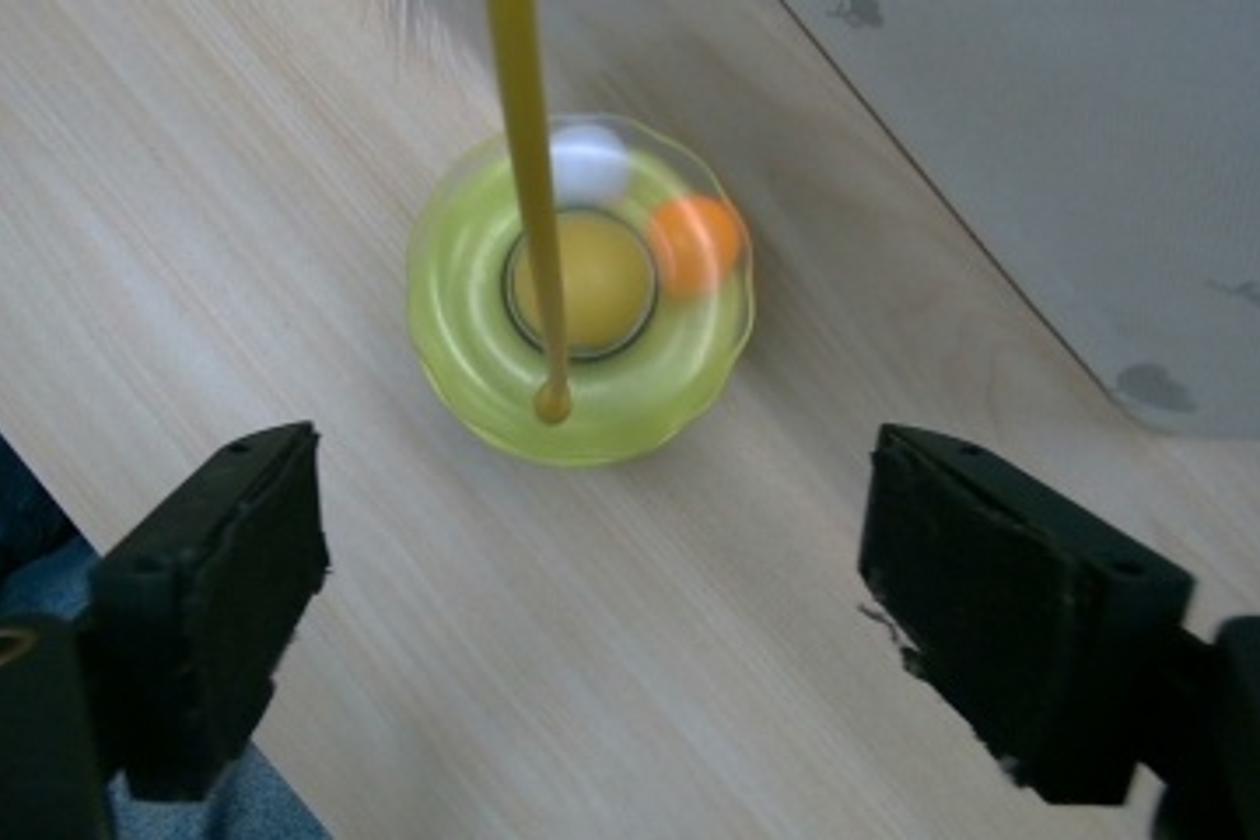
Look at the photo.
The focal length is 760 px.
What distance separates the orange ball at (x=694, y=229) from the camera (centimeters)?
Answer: Approximately 17.5 cm.
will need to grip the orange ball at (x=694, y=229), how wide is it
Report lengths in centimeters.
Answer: Around 2.2 cm across.
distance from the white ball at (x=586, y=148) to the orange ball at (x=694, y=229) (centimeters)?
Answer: It comes to 3.1 cm.
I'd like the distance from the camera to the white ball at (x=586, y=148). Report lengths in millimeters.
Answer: Roughly 175 mm.
